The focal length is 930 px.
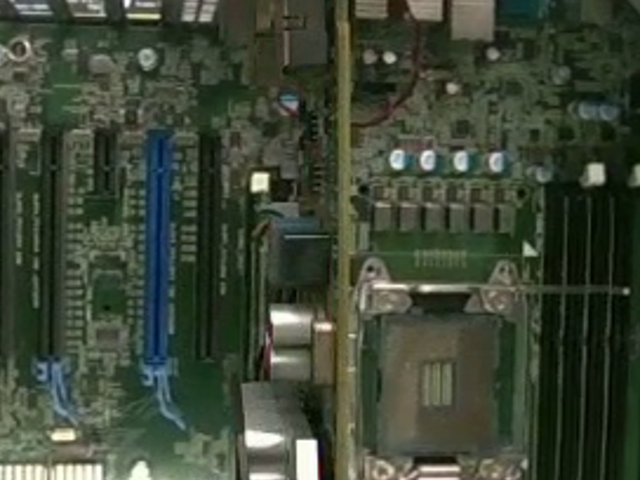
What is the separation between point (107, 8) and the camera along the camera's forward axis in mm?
332

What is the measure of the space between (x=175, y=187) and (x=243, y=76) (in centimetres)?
5.2

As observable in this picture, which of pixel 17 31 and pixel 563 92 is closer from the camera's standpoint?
pixel 17 31

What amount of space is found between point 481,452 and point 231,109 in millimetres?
174

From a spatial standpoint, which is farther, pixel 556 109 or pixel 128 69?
pixel 556 109

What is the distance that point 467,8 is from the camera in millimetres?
353

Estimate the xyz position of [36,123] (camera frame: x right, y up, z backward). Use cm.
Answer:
(-11.2, 4.6, -35.6)

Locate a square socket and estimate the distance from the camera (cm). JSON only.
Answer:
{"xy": [434, 394], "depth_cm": 38.7}

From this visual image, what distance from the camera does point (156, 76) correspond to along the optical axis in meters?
0.363

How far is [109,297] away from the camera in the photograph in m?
0.363

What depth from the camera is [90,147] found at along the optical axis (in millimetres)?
359

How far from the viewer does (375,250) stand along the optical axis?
381mm

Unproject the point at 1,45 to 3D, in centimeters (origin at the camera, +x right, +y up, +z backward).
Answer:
(-12.5, 7.6, -35.1)

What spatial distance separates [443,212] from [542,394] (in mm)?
87

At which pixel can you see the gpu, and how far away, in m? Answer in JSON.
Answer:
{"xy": [283, 474], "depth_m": 0.130}

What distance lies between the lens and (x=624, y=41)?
1.300 feet

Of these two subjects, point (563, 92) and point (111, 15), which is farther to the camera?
point (563, 92)

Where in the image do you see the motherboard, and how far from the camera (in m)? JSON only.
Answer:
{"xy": [78, 380], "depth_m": 0.362}

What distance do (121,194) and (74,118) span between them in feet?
0.115

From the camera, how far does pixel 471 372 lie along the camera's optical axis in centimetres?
39.0
